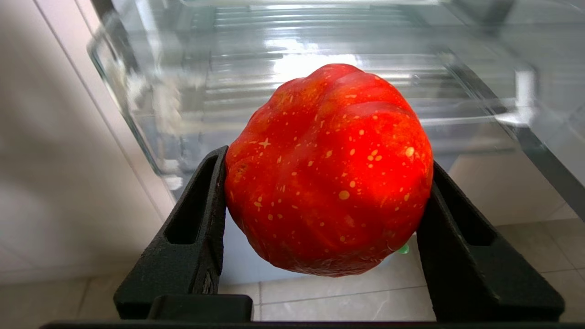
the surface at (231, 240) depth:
75.3 cm
